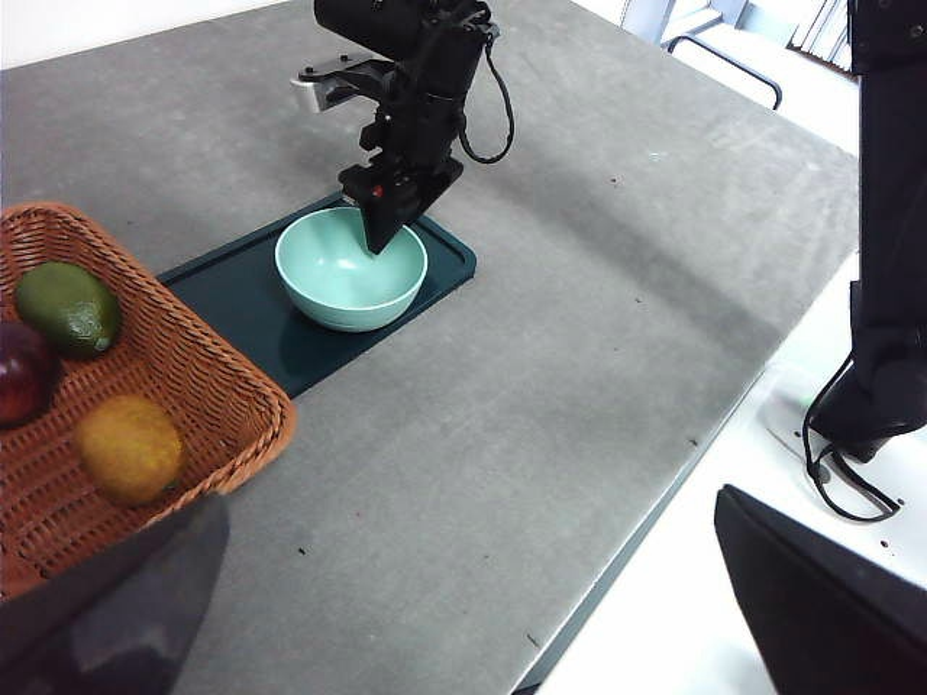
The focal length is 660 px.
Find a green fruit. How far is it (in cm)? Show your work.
Position in the image: (67, 307)
Edges: (29, 270), (111, 345)
Apparent size = √((111 − 29)² + (345 − 270)²) = 111 px
True size ≈ 7.6 cm
Distance = focal length × true size ÷ apparent size = 660 × 7.6 ÷ 111 = 45.2 cm
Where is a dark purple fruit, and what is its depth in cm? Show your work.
Position in the image: (25, 371)
Edges: (30, 327), (30, 419)
Apparent size = 419 − 327 = 92 px
True size ≈ 5.9 cm
Distance = focal length × true size ÷ apparent size = 660 × 5.9 ÷ 92 = 42.3 cm
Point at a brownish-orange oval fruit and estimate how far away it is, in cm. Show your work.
Position in the image: (128, 451)
Edges: (98, 405), (163, 490)
Apparent size = √((163 − 98)² + (490 − 405)²) = 107 px
True size ≈ 6.6 cm
Distance = focal length × true size ÷ apparent size = 660 × 6.6 ÷ 107 = 40.7 cm
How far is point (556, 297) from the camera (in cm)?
62.9
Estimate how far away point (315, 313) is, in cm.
51.7
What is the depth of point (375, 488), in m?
0.466
